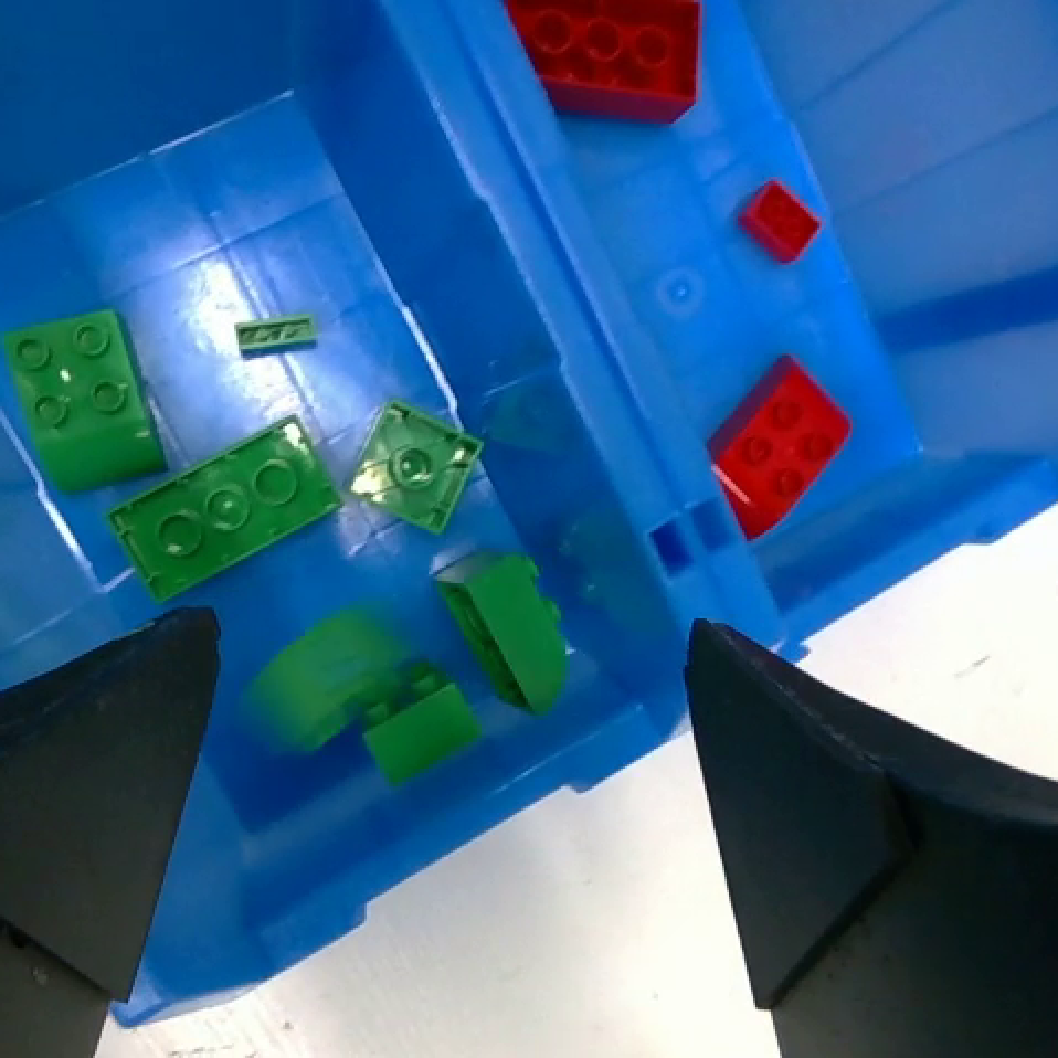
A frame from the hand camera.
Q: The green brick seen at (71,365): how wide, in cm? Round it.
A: 3 cm
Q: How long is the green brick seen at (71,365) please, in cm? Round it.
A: 5 cm
